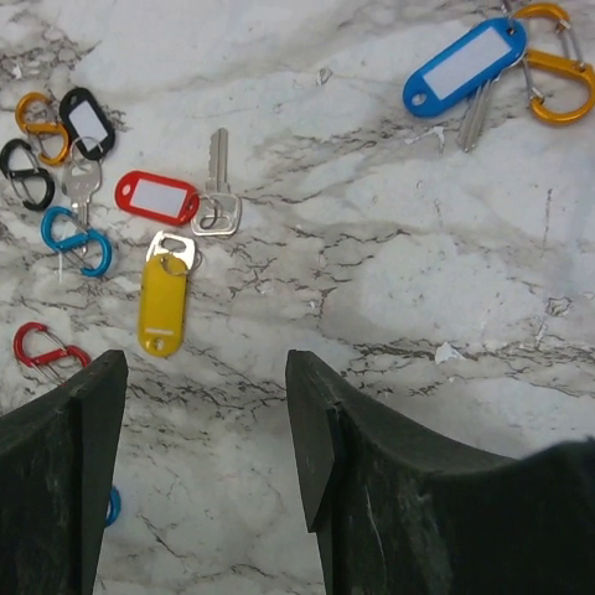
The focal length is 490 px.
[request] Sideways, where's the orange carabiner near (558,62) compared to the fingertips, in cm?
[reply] 13.4 to the right
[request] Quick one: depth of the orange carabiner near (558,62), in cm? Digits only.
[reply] 18.4
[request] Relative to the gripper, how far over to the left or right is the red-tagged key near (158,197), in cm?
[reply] 2.6 to the left
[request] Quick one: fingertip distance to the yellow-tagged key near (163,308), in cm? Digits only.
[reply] 8.5
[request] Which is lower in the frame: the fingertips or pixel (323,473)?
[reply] pixel (323,473)
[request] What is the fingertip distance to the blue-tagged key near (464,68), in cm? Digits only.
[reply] 15.7
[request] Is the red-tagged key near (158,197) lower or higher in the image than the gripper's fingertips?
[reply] higher
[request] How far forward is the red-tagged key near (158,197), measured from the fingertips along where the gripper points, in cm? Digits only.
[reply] 11.1
